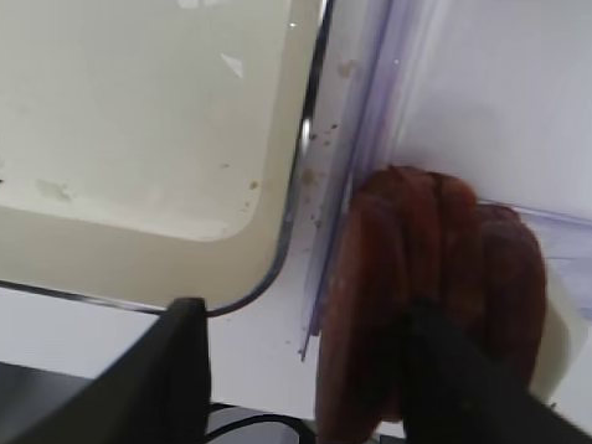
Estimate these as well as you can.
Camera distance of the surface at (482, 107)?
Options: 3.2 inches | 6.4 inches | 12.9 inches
6.4 inches
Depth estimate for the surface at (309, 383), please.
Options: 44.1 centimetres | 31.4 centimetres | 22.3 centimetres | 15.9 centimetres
22.3 centimetres
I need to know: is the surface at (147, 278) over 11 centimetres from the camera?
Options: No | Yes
Yes
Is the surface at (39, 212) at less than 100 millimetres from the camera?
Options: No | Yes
No
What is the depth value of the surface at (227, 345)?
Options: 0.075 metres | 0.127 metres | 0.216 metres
0.216 metres
